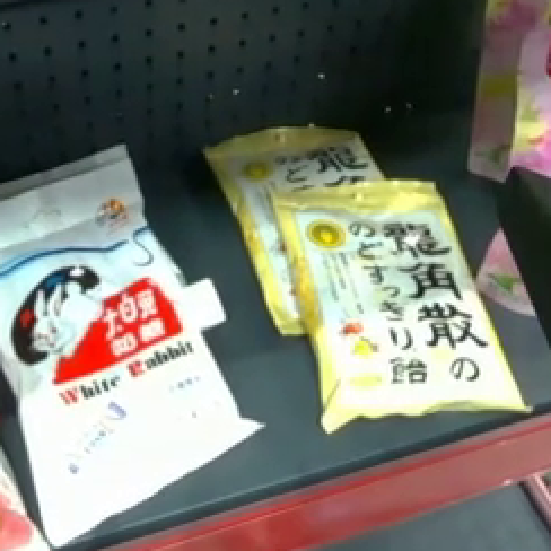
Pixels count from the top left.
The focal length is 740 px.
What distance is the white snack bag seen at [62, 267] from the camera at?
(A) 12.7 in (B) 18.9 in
(B) 18.9 in
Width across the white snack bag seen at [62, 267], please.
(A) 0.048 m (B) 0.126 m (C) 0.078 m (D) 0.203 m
(B) 0.126 m
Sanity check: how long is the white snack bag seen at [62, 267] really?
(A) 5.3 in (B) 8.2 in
(B) 8.2 in
